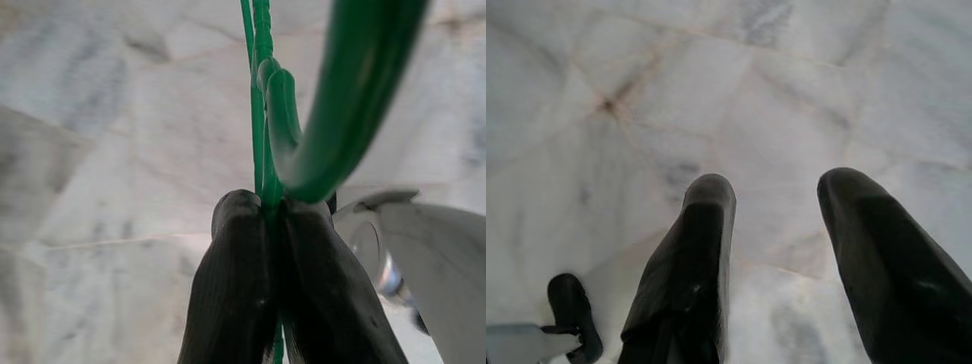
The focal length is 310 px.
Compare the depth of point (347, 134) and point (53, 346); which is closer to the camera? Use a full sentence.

Depth-wise, of point (347, 134) and point (53, 346), the nearer is point (347, 134).

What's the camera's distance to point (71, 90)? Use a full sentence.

Relative to the camera, point (71, 90) sits at a depth of 77.3 cm.

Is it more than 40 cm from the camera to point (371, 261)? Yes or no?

no

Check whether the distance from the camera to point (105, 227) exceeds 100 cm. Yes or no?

no

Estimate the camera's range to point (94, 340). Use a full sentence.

The camera sees point (94, 340) at a depth of 76.9 cm.

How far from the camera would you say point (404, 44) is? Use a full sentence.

The camera sees point (404, 44) at a depth of 6.8 cm.

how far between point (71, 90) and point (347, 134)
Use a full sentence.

distance from point (71, 90) to point (347, 134) is roughly 86.7 cm

